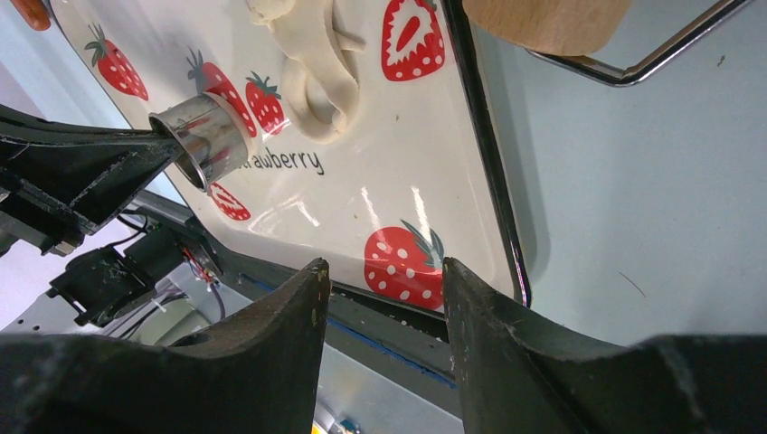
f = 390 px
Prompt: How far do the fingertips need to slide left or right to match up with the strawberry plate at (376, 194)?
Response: 0.5 centimeters to the left

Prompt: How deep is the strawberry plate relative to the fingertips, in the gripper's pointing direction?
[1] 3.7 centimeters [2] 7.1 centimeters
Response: [2]

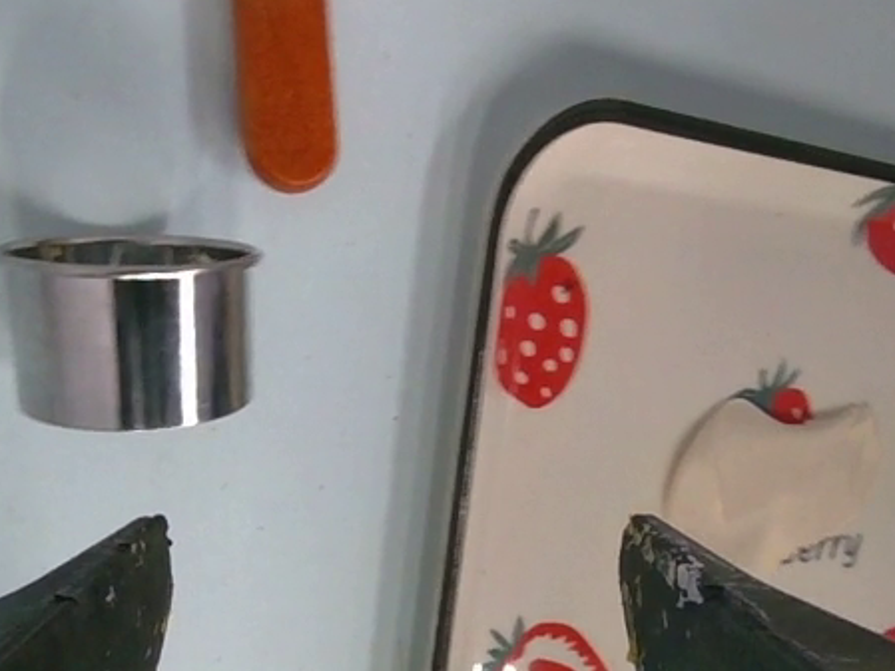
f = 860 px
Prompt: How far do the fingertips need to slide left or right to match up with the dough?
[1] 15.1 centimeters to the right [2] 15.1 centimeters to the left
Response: [1]

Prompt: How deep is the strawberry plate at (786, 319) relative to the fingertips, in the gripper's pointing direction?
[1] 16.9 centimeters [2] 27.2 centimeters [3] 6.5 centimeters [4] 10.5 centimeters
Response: [1]

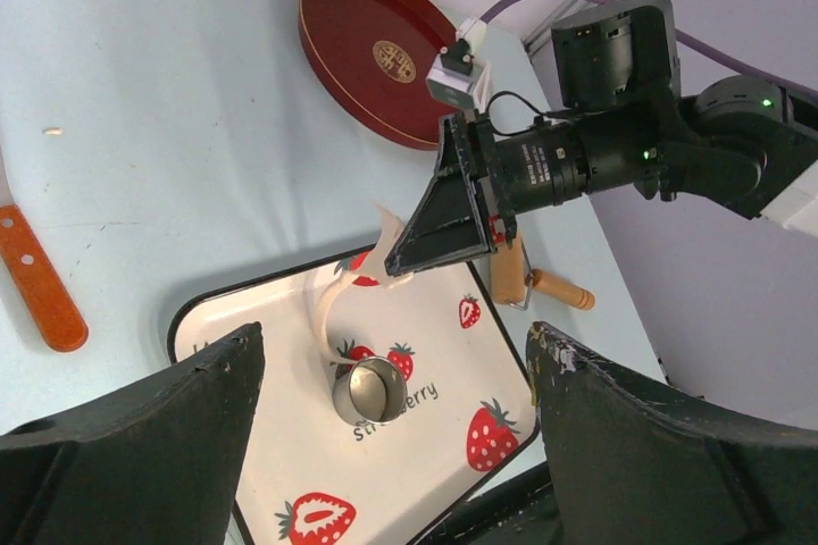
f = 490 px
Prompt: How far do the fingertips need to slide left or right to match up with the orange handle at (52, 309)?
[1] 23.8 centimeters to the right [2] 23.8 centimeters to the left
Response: [2]

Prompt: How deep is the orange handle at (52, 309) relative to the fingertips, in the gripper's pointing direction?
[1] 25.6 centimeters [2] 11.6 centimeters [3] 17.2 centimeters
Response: [2]

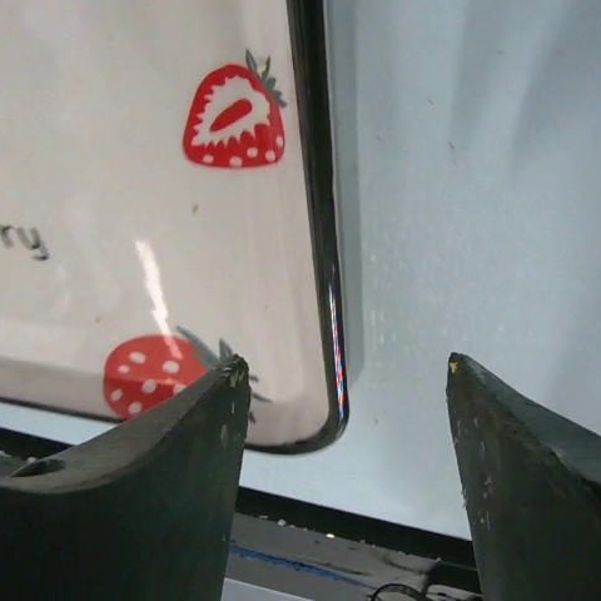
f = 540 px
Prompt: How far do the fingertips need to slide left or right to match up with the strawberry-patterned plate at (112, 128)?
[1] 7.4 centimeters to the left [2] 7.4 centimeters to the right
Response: [1]

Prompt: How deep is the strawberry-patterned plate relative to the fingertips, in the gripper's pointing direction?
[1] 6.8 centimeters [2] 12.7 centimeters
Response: [1]

